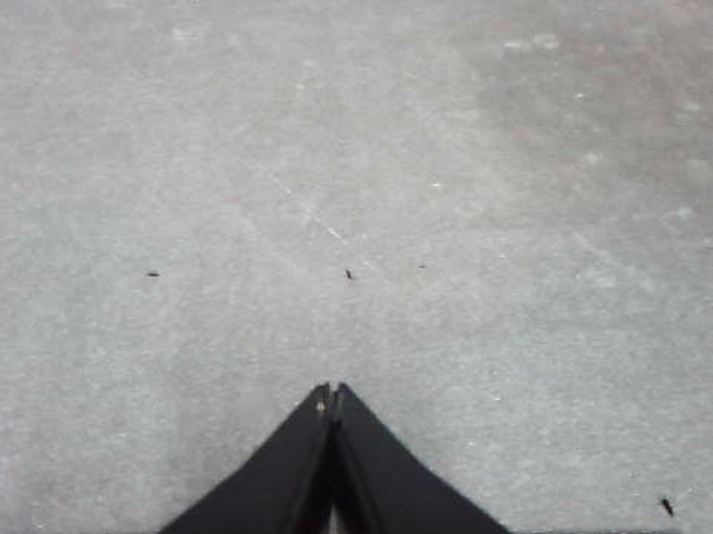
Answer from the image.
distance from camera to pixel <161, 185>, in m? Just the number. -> 0.284
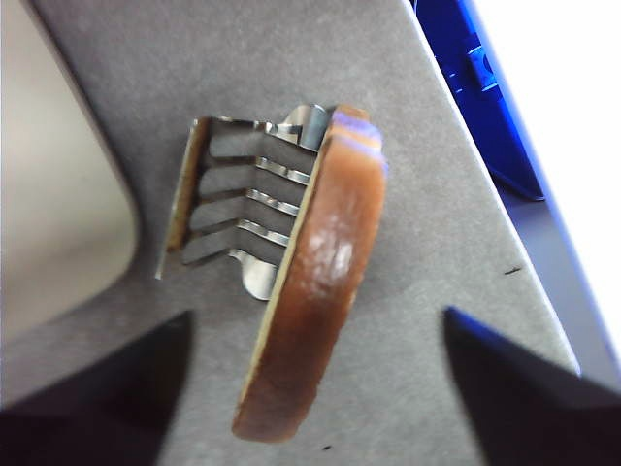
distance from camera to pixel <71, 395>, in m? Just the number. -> 0.084
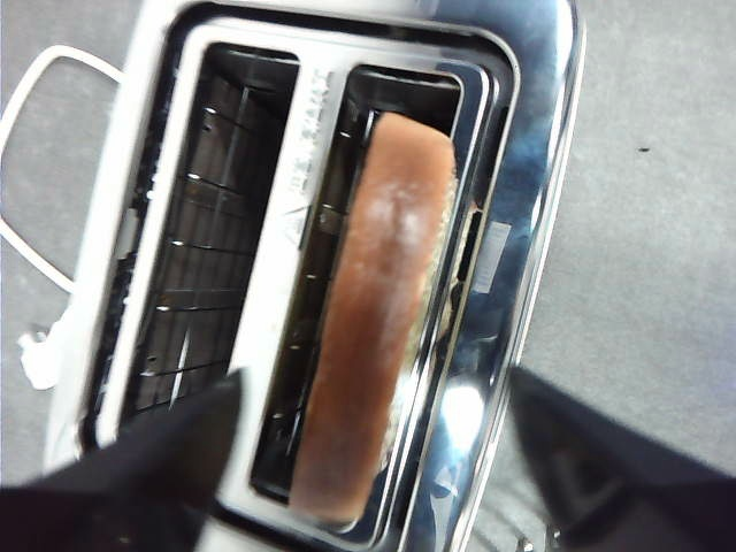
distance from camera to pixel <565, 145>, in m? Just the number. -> 0.152
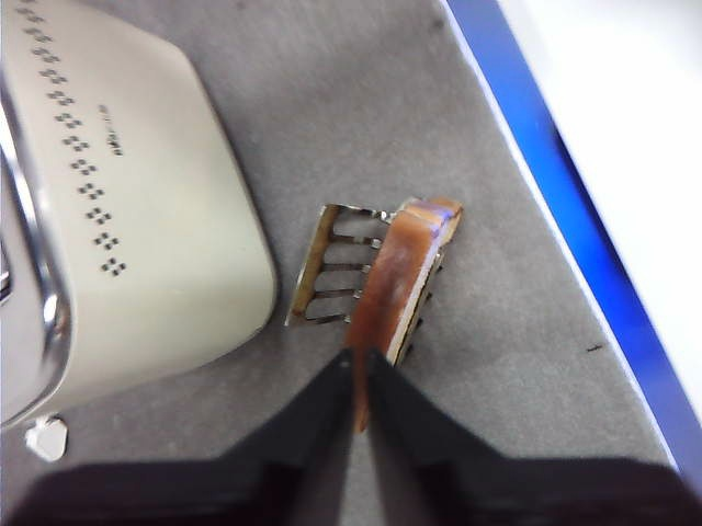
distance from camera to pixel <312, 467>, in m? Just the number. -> 0.079
